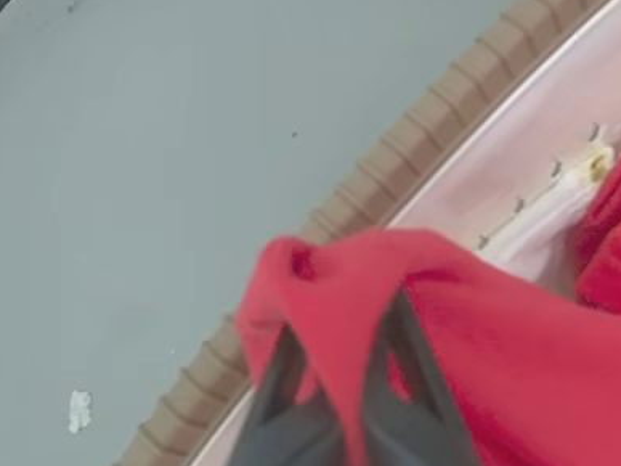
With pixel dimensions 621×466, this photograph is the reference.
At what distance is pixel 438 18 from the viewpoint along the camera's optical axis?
317 mm

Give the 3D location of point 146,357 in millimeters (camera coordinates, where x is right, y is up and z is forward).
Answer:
(-65, -49, 320)

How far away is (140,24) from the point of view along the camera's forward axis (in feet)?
1.21

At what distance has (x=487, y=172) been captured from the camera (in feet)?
0.53

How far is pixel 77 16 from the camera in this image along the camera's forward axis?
1.260 feet

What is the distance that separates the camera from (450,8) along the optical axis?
0.32m

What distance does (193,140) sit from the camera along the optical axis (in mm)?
341

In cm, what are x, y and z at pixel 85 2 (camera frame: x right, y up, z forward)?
(-11.0, 11.2, 38.4)

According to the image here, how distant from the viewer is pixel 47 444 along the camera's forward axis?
12.77 inches

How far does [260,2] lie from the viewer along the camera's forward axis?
1.146 ft

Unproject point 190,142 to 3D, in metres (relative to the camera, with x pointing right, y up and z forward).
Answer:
(-0.052, 0.039, 0.341)

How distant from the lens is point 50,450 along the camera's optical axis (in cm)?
32.3
